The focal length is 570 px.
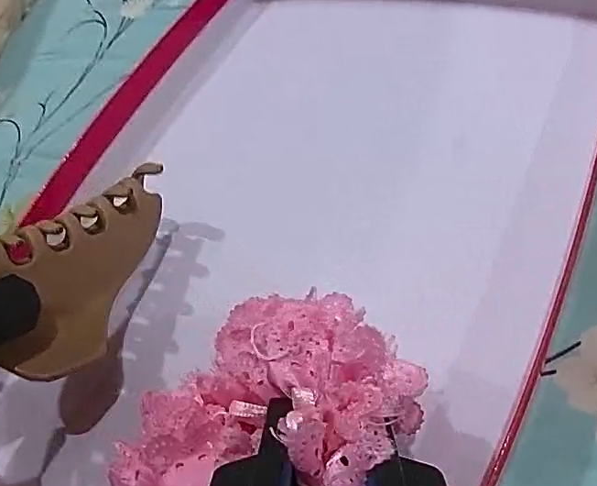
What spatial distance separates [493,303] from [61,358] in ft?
0.461

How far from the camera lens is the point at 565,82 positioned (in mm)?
194

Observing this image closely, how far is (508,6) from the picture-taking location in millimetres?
227

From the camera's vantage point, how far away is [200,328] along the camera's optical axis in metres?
0.197

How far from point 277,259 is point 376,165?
5.1 centimetres

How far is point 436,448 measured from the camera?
14.4 cm

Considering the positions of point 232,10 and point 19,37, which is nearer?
point 232,10

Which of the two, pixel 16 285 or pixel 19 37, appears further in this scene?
pixel 19 37

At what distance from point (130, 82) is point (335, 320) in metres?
0.189

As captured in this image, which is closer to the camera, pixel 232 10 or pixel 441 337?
pixel 441 337

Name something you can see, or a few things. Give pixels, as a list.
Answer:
- pink lace scrunchie (301, 375)

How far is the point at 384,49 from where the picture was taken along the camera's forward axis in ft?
0.793

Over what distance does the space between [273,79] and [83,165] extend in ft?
0.317

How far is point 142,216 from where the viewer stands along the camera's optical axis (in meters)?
0.196

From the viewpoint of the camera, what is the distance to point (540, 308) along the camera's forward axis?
0.507 ft

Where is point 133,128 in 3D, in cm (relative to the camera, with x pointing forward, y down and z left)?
(26.2, -5.5, 8.0)

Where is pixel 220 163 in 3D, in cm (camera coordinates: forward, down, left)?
(24.0, -3.4, 3.4)

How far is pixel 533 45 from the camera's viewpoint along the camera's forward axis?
0.691ft
